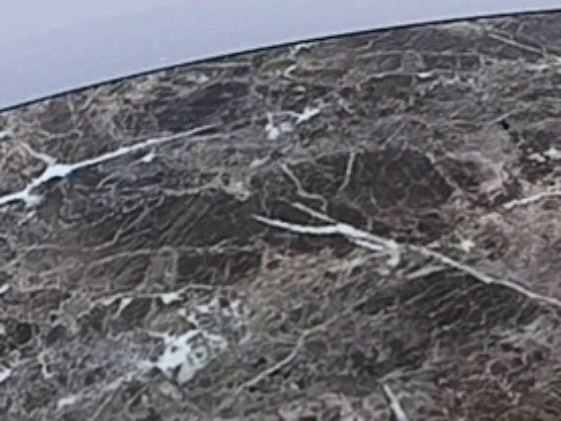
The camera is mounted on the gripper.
Need depth of pixel (x=276, y=31) from the camera. I need it in m. Leave out the unit.
0.536
Guess how far pixel (x=79, y=96) is from the lens. I need it in m. Leave out the unit.
0.472
I'd like the distance from the camera to pixel (x=337, y=43). I need it in m. Leave out the unit.
0.513
Which is farther out, pixel (x=519, y=223) or pixel (x=229, y=341)?
pixel (x=519, y=223)
